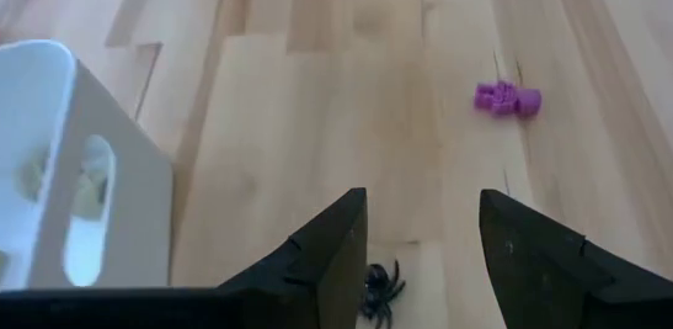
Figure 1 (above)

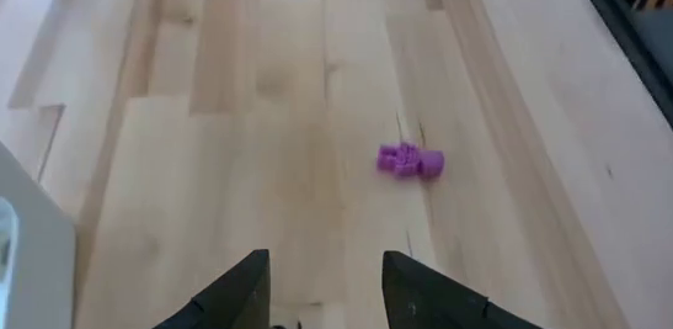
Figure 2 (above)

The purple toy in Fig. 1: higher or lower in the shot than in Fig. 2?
higher
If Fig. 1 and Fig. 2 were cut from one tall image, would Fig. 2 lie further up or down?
up
